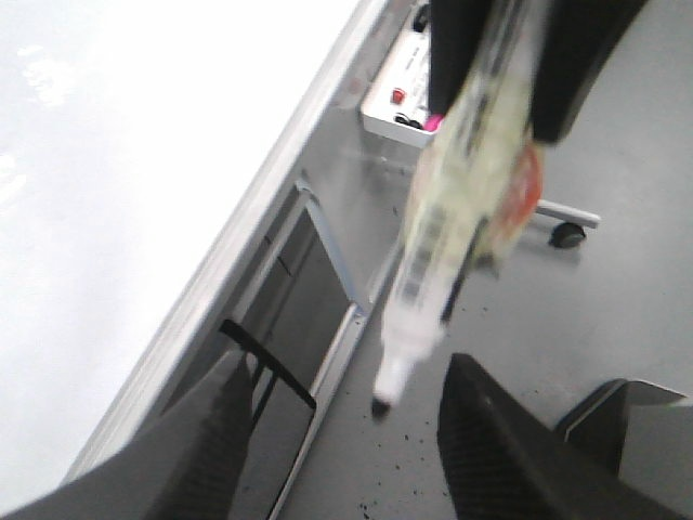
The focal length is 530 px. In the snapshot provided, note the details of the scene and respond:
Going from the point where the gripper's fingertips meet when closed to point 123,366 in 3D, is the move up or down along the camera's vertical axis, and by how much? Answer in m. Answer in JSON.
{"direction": "down", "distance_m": 0.035}

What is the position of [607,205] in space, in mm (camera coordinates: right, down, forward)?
(586, -75, 1210)

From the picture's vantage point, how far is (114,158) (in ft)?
0.929

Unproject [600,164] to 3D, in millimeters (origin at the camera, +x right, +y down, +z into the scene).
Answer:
(595, -175, 1265)

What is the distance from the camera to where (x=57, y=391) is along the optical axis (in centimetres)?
26.5

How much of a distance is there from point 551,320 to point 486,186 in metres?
1.082

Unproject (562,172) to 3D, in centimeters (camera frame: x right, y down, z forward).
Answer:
(50.9, -15.5, 126.9)

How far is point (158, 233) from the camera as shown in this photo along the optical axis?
0.298 meters

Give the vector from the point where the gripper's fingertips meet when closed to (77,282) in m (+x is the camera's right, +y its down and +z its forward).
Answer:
(-0.135, -0.011, 0.154)

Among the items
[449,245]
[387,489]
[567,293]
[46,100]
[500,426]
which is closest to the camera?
[500,426]

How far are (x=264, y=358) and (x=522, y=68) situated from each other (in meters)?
0.408

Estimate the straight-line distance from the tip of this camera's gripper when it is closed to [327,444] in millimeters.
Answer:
1000

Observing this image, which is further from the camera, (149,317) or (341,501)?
(341,501)

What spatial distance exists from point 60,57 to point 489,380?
0.867 ft

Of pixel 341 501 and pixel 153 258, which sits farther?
pixel 341 501

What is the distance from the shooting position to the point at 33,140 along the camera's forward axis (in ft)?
0.851

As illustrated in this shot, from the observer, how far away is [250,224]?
0.331 m

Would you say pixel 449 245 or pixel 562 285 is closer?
pixel 449 245

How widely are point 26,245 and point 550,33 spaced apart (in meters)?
0.252

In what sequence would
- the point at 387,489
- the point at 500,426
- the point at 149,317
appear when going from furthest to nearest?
the point at 387,489, the point at 149,317, the point at 500,426

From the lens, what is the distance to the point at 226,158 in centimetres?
32.5

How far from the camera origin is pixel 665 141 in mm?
1268

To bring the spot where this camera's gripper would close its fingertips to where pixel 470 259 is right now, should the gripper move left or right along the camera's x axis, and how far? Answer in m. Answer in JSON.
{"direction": "right", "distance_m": 0.027}

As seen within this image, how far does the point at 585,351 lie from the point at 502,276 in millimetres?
217

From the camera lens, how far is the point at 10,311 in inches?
9.92

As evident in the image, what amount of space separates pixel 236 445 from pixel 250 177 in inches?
9.86

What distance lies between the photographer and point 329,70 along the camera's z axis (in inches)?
14.75
